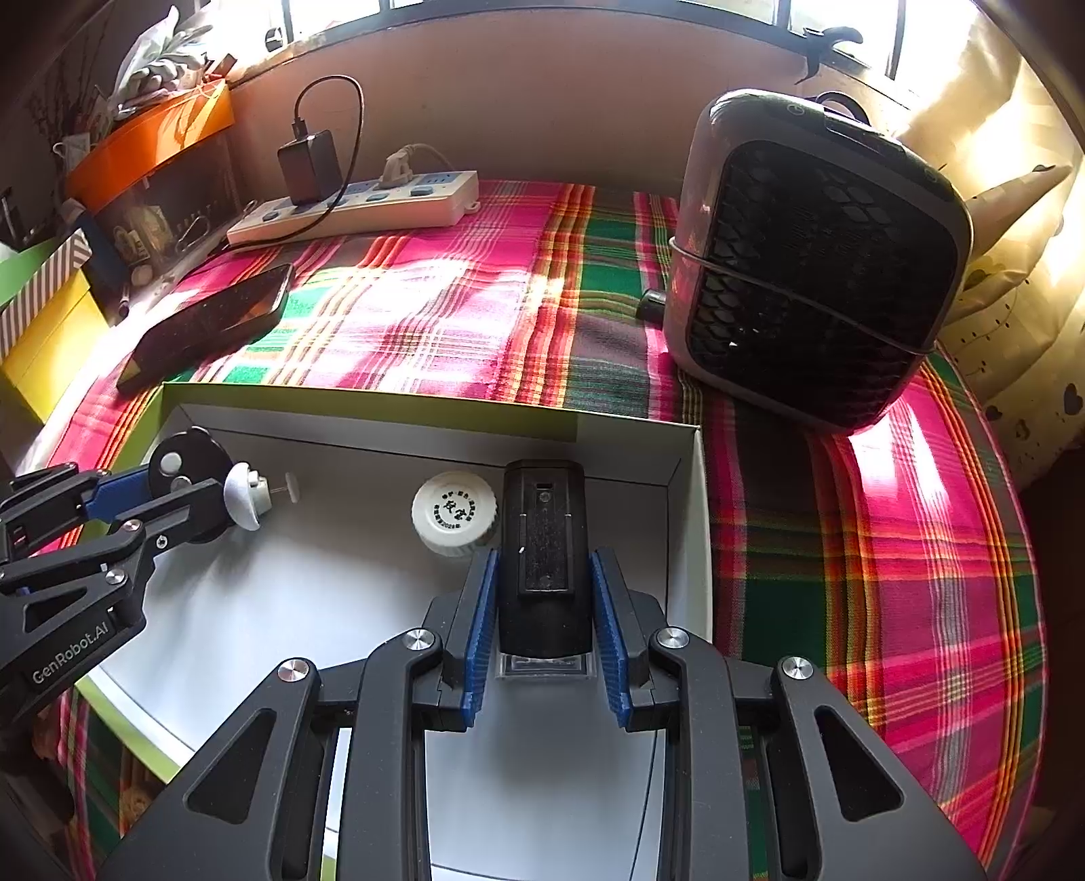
1. Which way, left or right, would the grey desk heater @ (813, 272) travel in the picture if someone kicked it straight at the white knob @ (247, 497)?
(1) right (2) left
2
2. Which side edge of the image is the grey desk heater @ (813, 272) not close to, right or left?
(1) right (2) left
2
3. Counting the black rectangular block @ (542, 542) and the white knob @ (247, 497), how many lie further right in the image than the white knob @ (247, 497): none or one?
(1) one (2) none
1
4. To drag a selection box from the center of the white knob @ (247, 497) to the center of the grey desk heater @ (813, 272) in top-origin pixel coordinates, would the y displacement be positive or negative?
(1) negative (2) positive
1
